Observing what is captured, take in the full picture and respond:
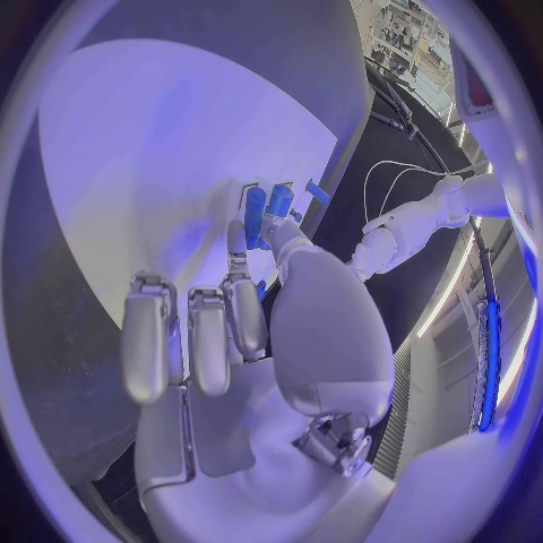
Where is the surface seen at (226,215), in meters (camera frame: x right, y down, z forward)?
(-0.035, -0.040, 0.133)

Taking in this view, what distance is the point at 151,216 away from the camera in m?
0.072

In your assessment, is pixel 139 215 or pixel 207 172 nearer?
pixel 139 215

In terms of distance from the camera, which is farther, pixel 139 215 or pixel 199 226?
pixel 199 226

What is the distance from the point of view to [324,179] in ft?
1.153

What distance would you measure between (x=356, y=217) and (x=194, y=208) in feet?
2.472

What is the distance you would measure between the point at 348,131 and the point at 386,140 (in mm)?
370

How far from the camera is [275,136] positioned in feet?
0.399

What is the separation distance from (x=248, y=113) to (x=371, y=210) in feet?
2.414

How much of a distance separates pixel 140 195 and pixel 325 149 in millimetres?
295

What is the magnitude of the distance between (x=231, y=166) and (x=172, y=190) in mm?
48

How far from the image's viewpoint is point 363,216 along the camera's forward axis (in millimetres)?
626

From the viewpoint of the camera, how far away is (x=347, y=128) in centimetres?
28.7

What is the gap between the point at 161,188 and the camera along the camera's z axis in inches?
2.71

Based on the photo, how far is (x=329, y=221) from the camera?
2.361 feet

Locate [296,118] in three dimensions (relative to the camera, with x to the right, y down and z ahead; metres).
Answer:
(0.033, -0.129, 0.128)

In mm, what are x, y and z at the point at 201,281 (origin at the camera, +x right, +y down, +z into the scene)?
(-69, 9, 156)

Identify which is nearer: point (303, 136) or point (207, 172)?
point (207, 172)

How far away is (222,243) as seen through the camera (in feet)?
0.501

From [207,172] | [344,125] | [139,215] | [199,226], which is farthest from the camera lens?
[344,125]

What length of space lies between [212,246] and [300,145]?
0.479 ft

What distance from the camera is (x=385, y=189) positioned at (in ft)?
1.748

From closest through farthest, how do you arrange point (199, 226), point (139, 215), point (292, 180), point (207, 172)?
point (139, 215)
point (207, 172)
point (199, 226)
point (292, 180)
